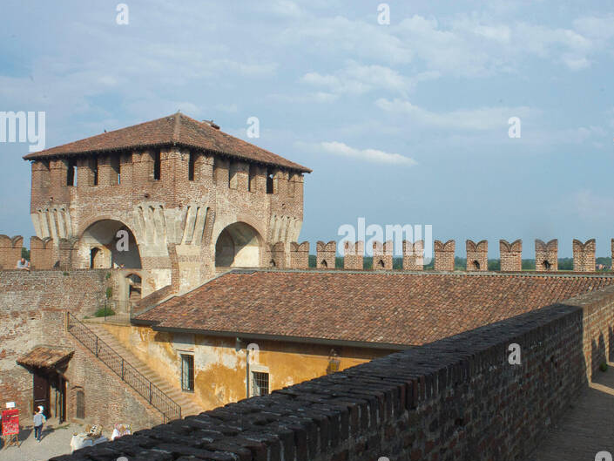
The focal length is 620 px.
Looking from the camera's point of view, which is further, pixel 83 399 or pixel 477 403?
pixel 83 399

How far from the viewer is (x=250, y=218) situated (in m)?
33.5

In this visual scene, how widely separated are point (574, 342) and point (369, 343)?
1025 cm

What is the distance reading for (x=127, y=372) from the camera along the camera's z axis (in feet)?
76.0

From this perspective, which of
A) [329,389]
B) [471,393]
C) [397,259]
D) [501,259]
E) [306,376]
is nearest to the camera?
[329,389]

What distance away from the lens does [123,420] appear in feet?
74.6

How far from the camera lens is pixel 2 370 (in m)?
25.7

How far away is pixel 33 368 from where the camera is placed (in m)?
26.2

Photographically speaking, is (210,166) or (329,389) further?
(210,166)

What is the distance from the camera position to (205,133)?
32796mm

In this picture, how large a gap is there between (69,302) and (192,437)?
89.7ft

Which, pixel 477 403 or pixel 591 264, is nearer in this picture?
pixel 477 403

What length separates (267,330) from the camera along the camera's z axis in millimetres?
19455

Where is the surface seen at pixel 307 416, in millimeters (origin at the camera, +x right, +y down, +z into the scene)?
(2, 783, 2555)

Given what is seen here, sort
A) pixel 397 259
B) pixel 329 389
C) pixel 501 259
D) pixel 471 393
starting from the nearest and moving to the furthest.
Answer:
pixel 329 389 < pixel 471 393 < pixel 501 259 < pixel 397 259

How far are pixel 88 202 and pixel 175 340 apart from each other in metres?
12.5

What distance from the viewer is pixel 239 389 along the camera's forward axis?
20.7 metres

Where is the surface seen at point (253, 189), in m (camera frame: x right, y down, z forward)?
(-2.72, -2.11, 33.89)

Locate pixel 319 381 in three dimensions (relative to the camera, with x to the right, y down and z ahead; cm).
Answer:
(7, 84, 340)

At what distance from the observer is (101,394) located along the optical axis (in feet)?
78.0

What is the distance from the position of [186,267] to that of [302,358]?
1135cm

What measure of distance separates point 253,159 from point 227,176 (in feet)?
6.15

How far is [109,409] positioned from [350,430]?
22575 millimetres
